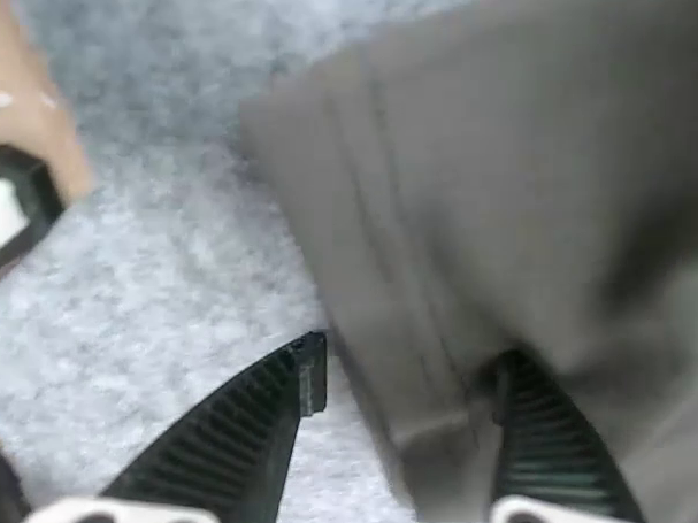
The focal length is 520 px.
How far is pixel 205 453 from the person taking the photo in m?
0.088

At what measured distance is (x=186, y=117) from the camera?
0.092 metres

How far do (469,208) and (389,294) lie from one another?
25mm

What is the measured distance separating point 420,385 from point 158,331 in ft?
0.204

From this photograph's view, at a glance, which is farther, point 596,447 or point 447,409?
point 447,409

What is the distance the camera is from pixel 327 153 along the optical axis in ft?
0.296

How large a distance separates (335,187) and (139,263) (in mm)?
47

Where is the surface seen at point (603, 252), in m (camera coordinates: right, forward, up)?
(0.047, 0.095, 0.002)

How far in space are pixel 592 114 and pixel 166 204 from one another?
0.078 m

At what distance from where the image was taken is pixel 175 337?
123 millimetres

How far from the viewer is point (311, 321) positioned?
0.114 m

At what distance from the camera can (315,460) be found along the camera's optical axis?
0.144 m

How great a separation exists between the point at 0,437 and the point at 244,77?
0.135 m

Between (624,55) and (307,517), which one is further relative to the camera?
(307,517)

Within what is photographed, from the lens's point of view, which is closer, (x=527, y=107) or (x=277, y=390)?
(x=527, y=107)

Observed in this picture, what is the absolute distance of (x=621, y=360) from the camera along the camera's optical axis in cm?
10.9

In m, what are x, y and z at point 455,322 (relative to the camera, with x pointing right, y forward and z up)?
(0.023, 0.109, -0.013)

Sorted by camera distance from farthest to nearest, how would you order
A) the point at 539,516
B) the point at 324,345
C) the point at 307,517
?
1. the point at 307,517
2. the point at 324,345
3. the point at 539,516

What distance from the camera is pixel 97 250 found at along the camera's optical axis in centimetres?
11.0

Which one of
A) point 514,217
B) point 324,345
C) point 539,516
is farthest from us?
point 324,345

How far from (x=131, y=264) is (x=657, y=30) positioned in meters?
0.104

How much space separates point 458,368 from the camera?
116 mm

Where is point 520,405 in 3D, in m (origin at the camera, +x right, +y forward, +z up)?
(0.033, 0.099, -0.028)
